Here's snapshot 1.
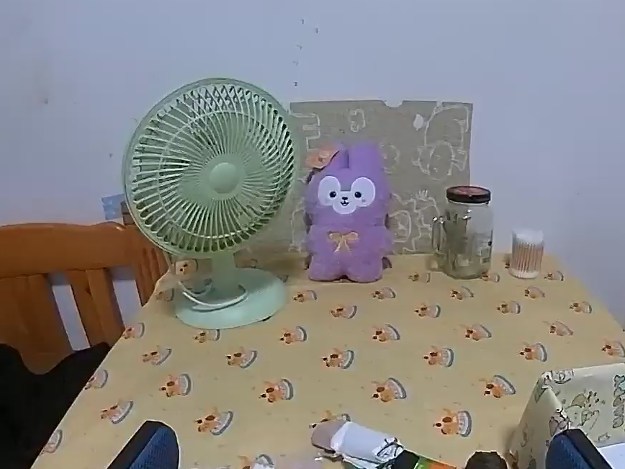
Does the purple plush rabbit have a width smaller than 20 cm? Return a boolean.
true

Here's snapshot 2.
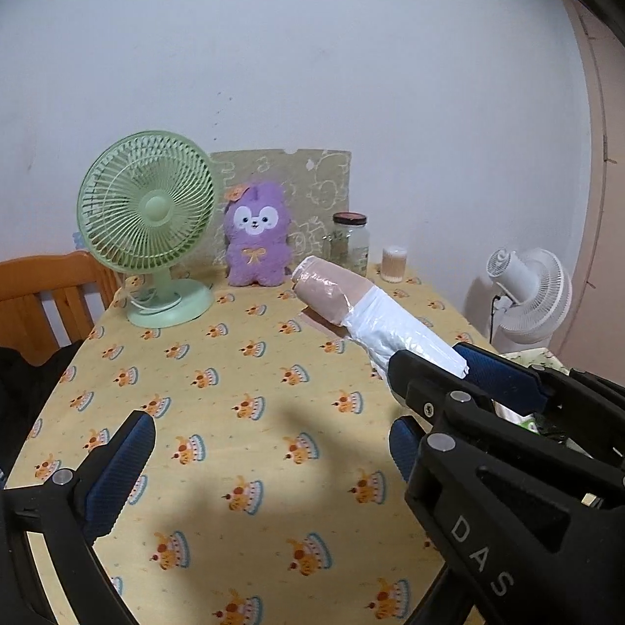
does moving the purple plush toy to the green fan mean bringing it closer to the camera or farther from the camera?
closer

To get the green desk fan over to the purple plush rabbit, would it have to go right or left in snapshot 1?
right

